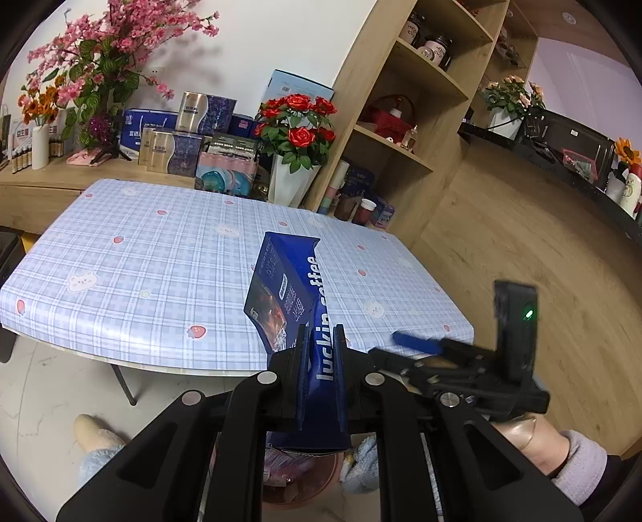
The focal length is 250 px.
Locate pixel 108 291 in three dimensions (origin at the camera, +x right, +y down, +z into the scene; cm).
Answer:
(-35.1, 4.0, 29.7)

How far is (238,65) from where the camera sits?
0.739 metres

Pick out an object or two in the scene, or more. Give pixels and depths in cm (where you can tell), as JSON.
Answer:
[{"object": "flattened dark blue coffee box", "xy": [281, 281]}, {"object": "blue checked cloth", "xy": [161, 261], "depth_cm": 40.6}]

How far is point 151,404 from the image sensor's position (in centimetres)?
54.6

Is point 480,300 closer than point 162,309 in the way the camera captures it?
No

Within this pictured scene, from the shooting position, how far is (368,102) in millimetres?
926

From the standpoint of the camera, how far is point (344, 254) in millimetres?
721

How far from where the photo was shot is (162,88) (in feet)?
2.012

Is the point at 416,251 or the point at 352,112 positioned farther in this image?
the point at 416,251

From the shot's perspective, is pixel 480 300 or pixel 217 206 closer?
pixel 217 206

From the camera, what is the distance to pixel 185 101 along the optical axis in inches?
25.57

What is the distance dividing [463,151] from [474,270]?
1.683 feet

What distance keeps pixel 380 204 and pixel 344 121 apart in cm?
44.7

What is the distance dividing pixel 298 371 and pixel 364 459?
1.867 feet

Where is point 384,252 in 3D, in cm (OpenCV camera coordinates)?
(23.0, -5.2, 85.5)

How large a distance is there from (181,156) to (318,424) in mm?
968

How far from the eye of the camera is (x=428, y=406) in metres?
0.065

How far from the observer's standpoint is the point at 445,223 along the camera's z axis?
0.952 metres
